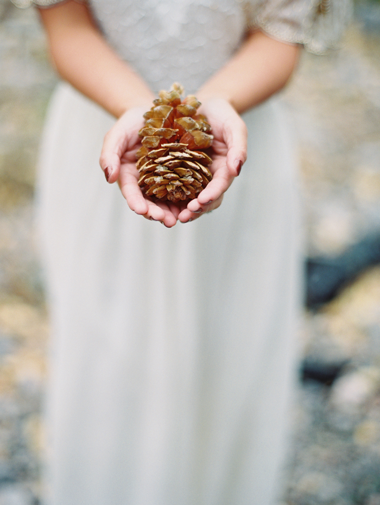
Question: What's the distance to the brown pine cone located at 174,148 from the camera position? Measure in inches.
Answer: 25.5 inches

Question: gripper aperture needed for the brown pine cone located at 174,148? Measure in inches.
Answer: 2.5 inches

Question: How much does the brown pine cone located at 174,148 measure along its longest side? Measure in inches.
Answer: 4.5 inches

